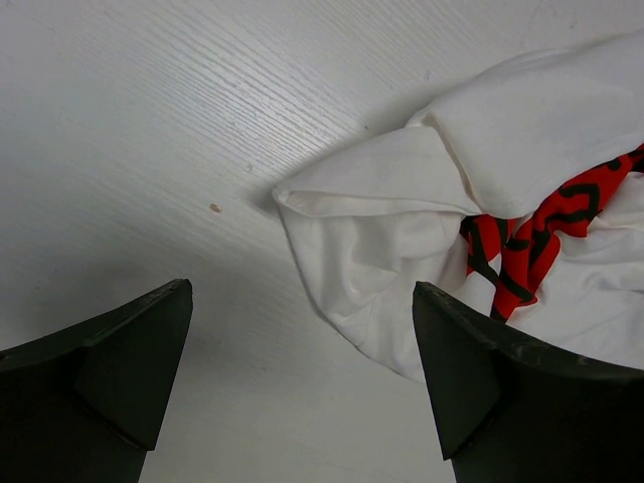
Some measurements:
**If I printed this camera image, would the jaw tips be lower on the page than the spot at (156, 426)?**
No.

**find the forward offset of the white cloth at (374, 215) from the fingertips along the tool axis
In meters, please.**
That'd be 0.07 m.

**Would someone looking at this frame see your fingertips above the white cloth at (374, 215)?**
No.

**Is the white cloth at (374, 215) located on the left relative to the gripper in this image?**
No.

